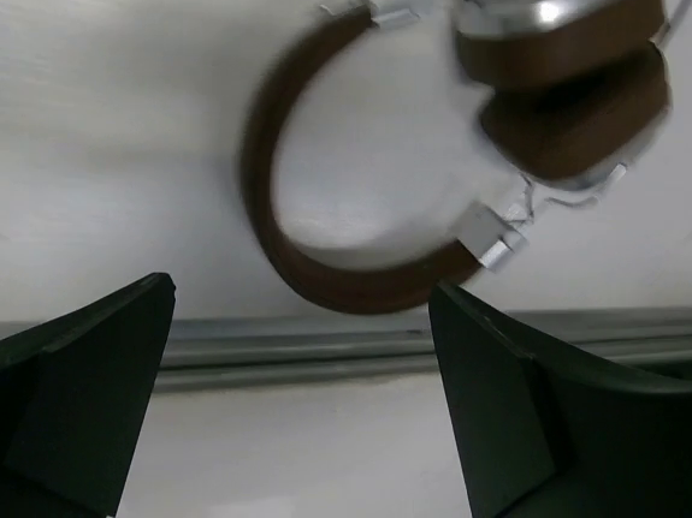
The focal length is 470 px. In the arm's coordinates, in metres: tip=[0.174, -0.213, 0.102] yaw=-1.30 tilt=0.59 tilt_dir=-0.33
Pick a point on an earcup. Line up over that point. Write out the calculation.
Earcup: at (560, 130)
Where the gripper would land: (250, 213)
Error right in the image ≈ 0.129 m
Error up in the image ≈ 0.036 m
Image right, in the arm's axes = (cos(yaw), sin(yaw)) = (cos(-1.30), sin(-1.30)) = (0.267, -0.964)
Image up, in the arm's axes = (-sin(yaw), cos(yaw)) = (0.964, 0.267)
Move = error right × image right + error up × image up = 0.129 × (0.267, -0.964) + 0.036 × (0.964, 0.267) = (0.069, -0.115) m
Goal = tip + move = (0.174, -0.213) + (0.069, -0.115) = (0.243, -0.328) m
Length of the move = √(0.069² + (-0.115)²) = 0.134 m
Already lined up (within 0.02 m)? 0.134 ≥ 0.02, so no
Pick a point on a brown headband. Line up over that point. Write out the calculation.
Brown headband: at (396, 289)
Where the gripper would land: (250, 213)
Error right in the image ≈ 0.078 m
Error up in the image ≈ -0.055 m
Image right, in the arm's axes = (cos(yaw), sin(yaw)) = (cos(-1.30), sin(-1.30)) = (0.267, -0.964)
Image up, in the arm's axes = (-sin(yaw), cos(yaw)) = (0.964, 0.267)
Move = error right × image right + error up × image up = 0.078 × (0.267, -0.964) + (-0.055) × (0.964, 0.267) = (-0.032, -0.090) m
Goal = tip + move = (0.174, -0.213) + (-0.032, -0.090) = (0.142, -0.303) m
Length of the move = √((-0.032)² + (-0.090)²) = 0.096 m
Already lined up (within 0.02 m)? 0.096 ≥ 0.02, so no
